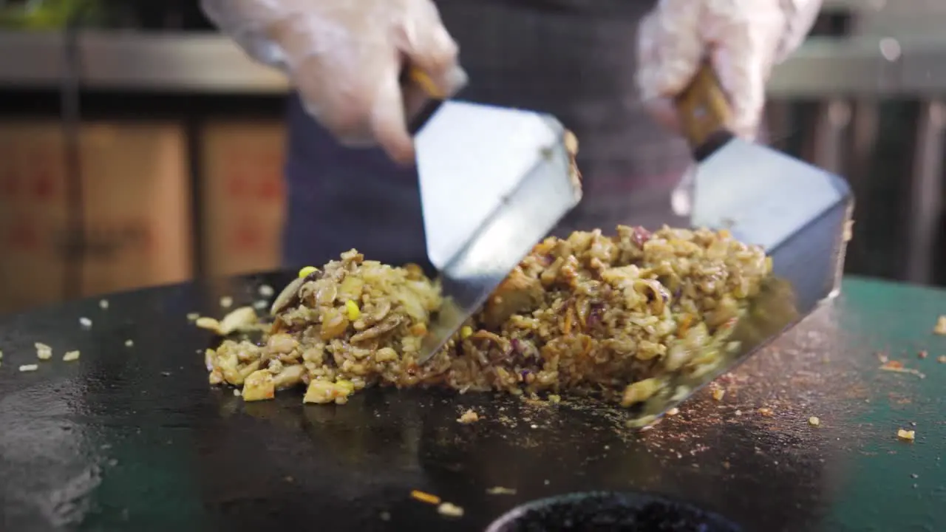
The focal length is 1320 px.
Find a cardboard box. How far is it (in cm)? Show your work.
Position in the image: (242, 196)
Endpoints: (240, 272), (244, 122)
Size in the image = √((244 − 240)² + (272 − 122)²) = 150 px
Physical size ≈ 15.4 cm
Distance = focal length × physical size ÷ size in the image = 1320 × 15.4 ÷ 150 = 135.5 cm
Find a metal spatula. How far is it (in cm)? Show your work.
Position in the image: (763, 221)
Endpoints: (706, 64), (763, 346)
Size in the image = √((763 − 706)² + (346 − 64)²) = 288 px
Physical size ≈ 14.7 cm
Distance = focal length × physical size ÷ size in the image = 1320 × 14.7 ÷ 288 = 67.4 cm
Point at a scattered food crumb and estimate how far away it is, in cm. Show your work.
Position in the image: (230, 322)
Endpoints: (196, 326), (259, 317)
Size in the image = √((259 − 196)² + (326 − 317)²) = 64 px
Physical size ≈ 3.3 cm
Distance = focal length × physical size ÷ size in the image = 1320 × 3.3 ÷ 64 = 68.1 cm
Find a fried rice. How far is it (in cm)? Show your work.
Position in the image: (519, 325)
Endpoints: (205, 359), (757, 290)
Size in the image = √((757 − 205)² + (359 − 290)²) = 556 px
Physical size ≈ 27.0 cm
Distance = focal length × physical size ÷ size in the image = 1320 × 27.0 ÷ 556 = 64.1 cm
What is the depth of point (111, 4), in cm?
136.6
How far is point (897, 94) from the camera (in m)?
1.172
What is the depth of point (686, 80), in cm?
76.7
